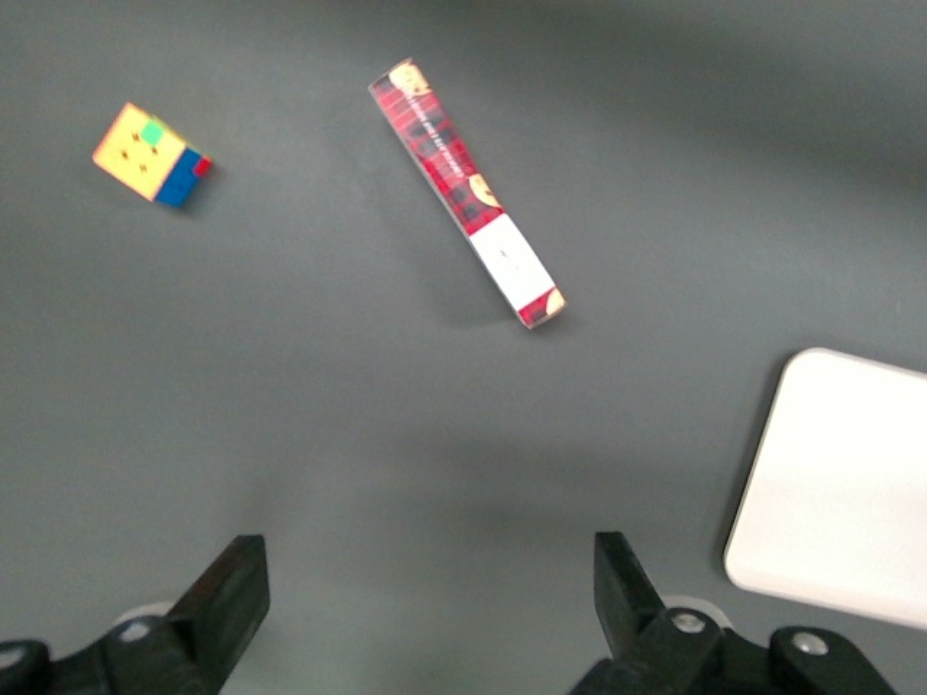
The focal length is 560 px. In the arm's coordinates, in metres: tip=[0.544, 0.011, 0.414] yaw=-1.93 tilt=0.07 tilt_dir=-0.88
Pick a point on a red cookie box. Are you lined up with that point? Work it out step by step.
Red cookie box: at (468, 196)
Going straight down, the gripper lands at: (438, 368)
Error right in the picture ≈ 0.029 m
Error up in the picture ≈ 0.154 m
Picture right, in the arm's axes = (cos(yaw), sin(yaw)) = (cos(-1.93), sin(-1.93)) = (-0.352, -0.936)
Picture up, in the arm's axes = (-sin(yaw), cos(yaw)) = (0.936, -0.352)
Move = error right × picture right + error up × picture up = 0.029 × (-0.352, -0.936) + 0.154 × (0.936, -0.352) = (0.134, -0.081) m
Goal = tip + move = (0.544, 0.011) + (0.134, -0.081) = (0.678, -0.070) m
Distance to move = √(0.134² + (-0.081)²) = 0.157 m
Lined up (within 0.02 m)? 0.157 ≥ 0.02, so no
